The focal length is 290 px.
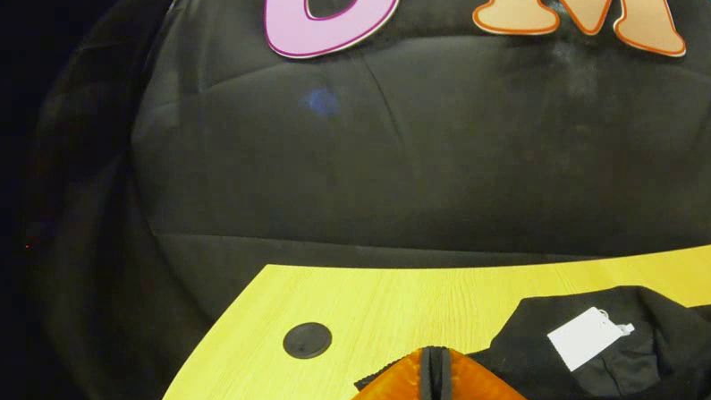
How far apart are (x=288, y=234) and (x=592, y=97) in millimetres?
491

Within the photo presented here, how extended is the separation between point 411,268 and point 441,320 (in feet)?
0.560

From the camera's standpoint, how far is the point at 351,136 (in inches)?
14.54

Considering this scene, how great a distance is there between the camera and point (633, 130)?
0.704 feet

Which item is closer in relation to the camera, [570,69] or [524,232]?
[570,69]

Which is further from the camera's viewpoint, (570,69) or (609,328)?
(570,69)

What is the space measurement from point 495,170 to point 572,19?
25.4 cm

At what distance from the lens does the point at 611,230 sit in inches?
10.63

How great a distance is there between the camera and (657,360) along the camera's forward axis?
0.272ft

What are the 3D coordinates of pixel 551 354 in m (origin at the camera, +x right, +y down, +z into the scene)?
(0.137, 0.134, 0.144)

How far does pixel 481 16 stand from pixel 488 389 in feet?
1.276

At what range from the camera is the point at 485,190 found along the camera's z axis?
0.322 metres

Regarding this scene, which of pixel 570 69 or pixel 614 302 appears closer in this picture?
pixel 614 302

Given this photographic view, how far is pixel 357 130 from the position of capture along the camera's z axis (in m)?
0.363

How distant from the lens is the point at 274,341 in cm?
22.9

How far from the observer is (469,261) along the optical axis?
0.361m

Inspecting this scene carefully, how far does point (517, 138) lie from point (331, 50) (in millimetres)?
284

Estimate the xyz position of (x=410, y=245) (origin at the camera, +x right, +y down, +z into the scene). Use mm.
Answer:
(77, 73, 388)

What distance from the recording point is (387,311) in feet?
0.834

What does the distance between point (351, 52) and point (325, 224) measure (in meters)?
0.280

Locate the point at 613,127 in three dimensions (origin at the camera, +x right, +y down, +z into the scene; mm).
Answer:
(298, -112, 227)
